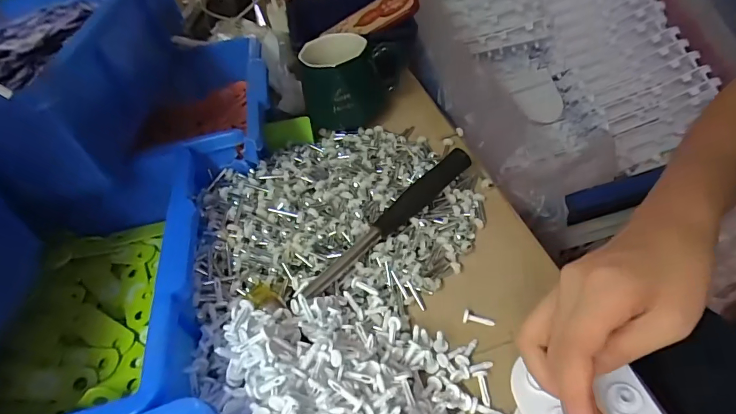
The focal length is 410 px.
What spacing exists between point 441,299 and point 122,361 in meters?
0.25

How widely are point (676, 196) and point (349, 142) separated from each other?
0.32 m

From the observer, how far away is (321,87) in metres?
0.46

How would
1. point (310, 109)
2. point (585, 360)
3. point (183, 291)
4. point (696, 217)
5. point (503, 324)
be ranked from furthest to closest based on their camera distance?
point (310, 109) → point (503, 324) → point (183, 291) → point (696, 217) → point (585, 360)

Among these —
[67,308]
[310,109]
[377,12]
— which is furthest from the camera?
[377,12]

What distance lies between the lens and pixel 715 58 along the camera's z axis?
78.3 centimetres

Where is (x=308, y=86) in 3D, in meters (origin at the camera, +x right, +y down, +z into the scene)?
(-0.067, -0.136, 0.464)

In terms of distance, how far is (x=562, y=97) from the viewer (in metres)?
0.89

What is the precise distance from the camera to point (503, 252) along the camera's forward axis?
36.4 cm

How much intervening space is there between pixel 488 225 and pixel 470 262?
0.148 feet

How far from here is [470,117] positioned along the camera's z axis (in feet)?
1.92

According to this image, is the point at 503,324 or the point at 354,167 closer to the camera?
the point at 503,324

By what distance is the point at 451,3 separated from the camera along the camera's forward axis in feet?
3.00

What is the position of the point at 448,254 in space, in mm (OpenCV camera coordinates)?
(70, 42, 359)

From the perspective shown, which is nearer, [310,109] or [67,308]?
[67,308]

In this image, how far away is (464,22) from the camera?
0.88m

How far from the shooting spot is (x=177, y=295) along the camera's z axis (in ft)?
0.91

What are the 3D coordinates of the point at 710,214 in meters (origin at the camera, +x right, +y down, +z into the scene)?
(0.189, 0.004, 0.228)

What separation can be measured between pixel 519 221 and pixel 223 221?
270 mm

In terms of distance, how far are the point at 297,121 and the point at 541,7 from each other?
67.0 centimetres

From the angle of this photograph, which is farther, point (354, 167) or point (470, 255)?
point (354, 167)

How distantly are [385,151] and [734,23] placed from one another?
0.79 meters

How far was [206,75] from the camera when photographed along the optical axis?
20.85 inches
